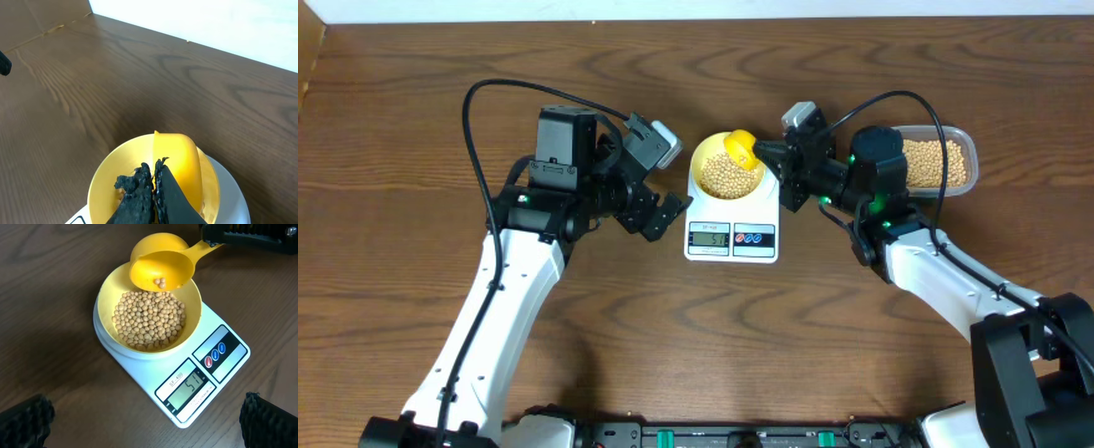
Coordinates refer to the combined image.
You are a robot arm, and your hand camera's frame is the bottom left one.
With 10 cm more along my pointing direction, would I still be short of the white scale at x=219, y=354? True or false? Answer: true
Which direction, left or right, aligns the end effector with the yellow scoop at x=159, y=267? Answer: It's right for the yellow scoop at x=159, y=267.
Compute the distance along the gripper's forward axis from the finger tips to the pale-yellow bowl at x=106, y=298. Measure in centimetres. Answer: Something like 17.3 cm.
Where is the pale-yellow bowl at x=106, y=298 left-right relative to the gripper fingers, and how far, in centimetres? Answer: It comes to 5.2 cm left.
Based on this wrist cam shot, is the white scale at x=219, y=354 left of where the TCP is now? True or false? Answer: false
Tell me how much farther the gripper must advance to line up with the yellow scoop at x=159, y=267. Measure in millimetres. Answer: 150 mm ahead.
